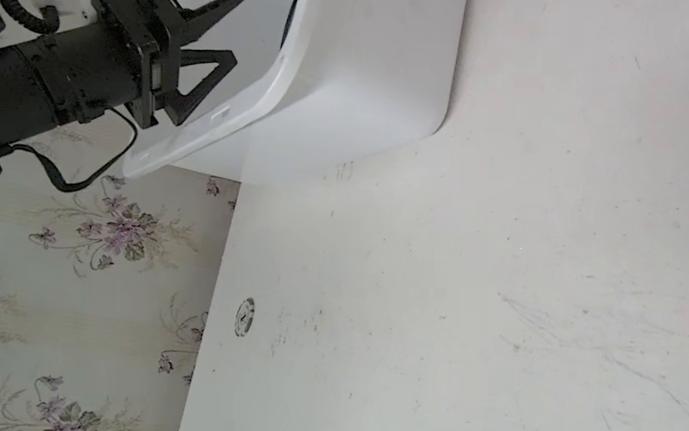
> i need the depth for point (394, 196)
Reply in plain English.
Close to 49 cm.
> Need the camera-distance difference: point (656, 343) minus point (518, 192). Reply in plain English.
My estimate is -11 cm.
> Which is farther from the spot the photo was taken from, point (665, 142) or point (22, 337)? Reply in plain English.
Probably point (22, 337).
